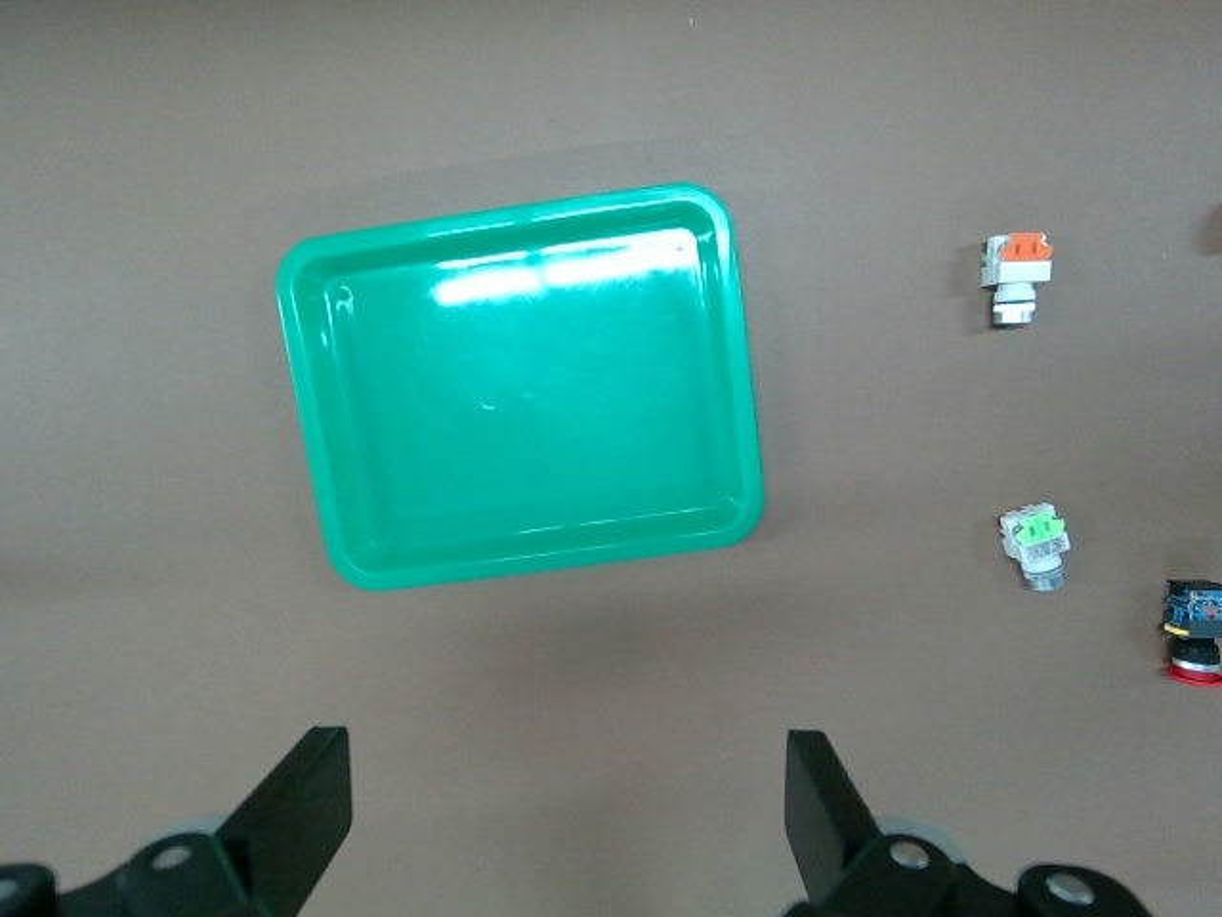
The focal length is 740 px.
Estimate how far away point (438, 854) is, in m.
0.63
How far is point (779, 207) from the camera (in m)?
0.55
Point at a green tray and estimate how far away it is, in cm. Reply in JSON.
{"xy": [524, 377], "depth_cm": 56.7}
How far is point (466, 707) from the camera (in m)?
0.61
